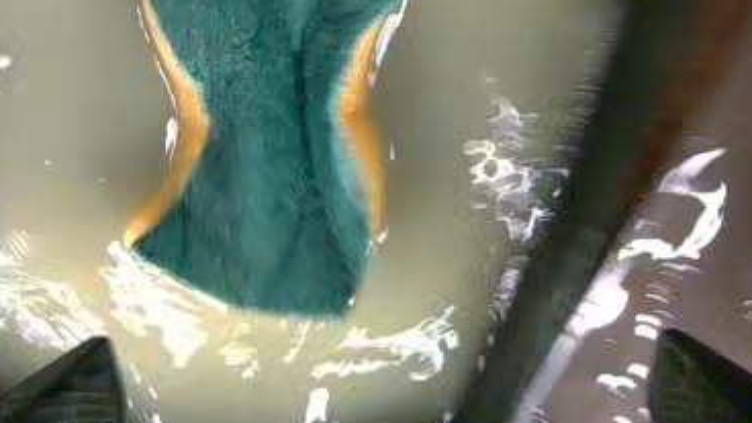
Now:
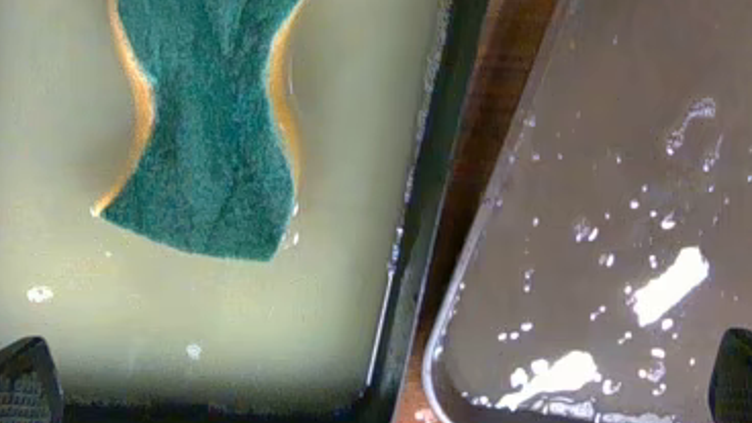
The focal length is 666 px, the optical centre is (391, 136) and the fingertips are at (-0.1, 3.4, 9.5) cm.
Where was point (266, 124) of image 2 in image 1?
[341, 155]
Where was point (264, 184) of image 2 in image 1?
[338, 223]
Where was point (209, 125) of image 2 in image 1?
[270, 150]
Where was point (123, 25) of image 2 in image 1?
[156, 12]
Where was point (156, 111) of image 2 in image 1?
[205, 124]
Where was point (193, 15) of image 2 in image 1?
out of view
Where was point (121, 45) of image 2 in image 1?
[155, 35]
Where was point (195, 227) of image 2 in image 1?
[248, 278]
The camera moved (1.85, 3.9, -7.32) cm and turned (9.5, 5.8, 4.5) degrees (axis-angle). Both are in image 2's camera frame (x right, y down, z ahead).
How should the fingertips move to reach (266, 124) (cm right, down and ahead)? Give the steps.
Match in image 1: (341, 155)
Lens distortion: small
Without the rotation = (341, 155) rotated by (-9.5, -5.8, -4.5) degrees = (277, 275)
Disparity in y = 275 - 124 = 151 px
Pixels from centre = 275 - 136 = 139 px
Depth = (focal length · move down - pixels from centre · move ahead) / disparity = (666 · 3.9 - 139 · (-7.32)) / 151 = (2597.4 - (-1017.48)) / 151 = 3614.88 / 151 = 23.9 cm
Right of the camera = (x - centre x) · depth / focal length = (266 - 391) · 23.9 / 666 = -4.5 cm
Down from the camera = (y - centre y) · depth / focal length = (124 - 136) · 23.9 / 666 = -0.4 cm
From the fingertips = (right, down, depth) - fingertips = (-4.5, -0.4, 23.9) - (-0.1, 3.4, 9.5) = (-4.4, -3.8, 14.4) cm
Between the fingers? no
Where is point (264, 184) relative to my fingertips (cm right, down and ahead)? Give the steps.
Match in image 1: (338, 223)
Lens distortion: small
Without the rotation = (338, 223) rotated by (-9.5, -5.8, -4.5) degrees = (278, 348)
Disparity in y = 348 - 184 = 164 px
Pixels from centre = 348 - 136 = 212 px
Depth = (focal length · move down - pixels from centre · move ahead) / disparity = (666 · 3.9 - 212 · (-7.32)) / 164 = (2597.4 - (-1551.84)) / 164 = 4149.24 / 164 = 25.3 cm
Right of the camera = (x - centre x) · depth / focal length = (264 - 391) · 25.3 / 666 = -4.8 cm
Down from the camera = (y - centre y) · depth / focal length = (184 - 136) · 25.3 / 666 = 1.8 cm
From the fingertips = (right, down, depth) - fingertips = (-4.8, 1.8, 25.3) - (-0.1, 3.4, 9.5) = (-4.7, -1.6, 15.8) cm
Between the fingers? no
